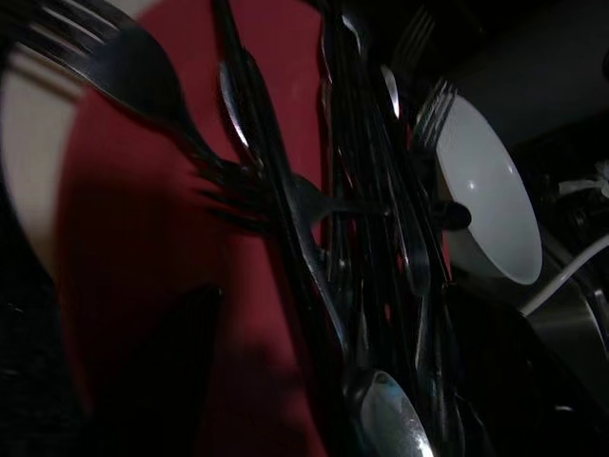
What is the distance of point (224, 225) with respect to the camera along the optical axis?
11.8 cm

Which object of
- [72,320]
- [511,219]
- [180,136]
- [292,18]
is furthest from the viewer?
[511,219]

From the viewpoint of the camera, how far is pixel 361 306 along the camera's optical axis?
13.1cm

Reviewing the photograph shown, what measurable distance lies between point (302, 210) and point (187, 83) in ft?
0.17

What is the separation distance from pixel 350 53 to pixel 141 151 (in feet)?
0.34

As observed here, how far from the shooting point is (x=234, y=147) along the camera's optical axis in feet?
0.40

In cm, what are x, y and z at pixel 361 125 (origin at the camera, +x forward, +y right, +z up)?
(16.1, 2.2, 4.2)

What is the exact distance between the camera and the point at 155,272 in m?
0.10

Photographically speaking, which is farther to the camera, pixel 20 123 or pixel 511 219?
pixel 511 219

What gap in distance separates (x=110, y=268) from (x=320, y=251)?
0.199 feet

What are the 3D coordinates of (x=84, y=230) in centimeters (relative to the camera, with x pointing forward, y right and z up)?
(9.1, -5.2, -0.1)

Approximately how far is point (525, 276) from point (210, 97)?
233 mm

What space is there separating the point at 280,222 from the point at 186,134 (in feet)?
0.12

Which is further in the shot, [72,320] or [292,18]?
[292,18]

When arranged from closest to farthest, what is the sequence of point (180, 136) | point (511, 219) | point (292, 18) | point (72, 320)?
point (72, 320)
point (180, 136)
point (292, 18)
point (511, 219)

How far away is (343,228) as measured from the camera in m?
0.14

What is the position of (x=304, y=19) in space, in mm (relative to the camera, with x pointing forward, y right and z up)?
(158, -1, 84)

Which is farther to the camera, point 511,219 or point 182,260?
point 511,219

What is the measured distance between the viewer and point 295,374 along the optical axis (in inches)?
4.66

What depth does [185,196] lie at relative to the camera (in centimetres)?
11.2

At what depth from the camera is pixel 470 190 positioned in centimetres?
32.3

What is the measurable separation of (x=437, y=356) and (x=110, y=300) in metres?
0.11

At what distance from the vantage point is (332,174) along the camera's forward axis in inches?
5.98
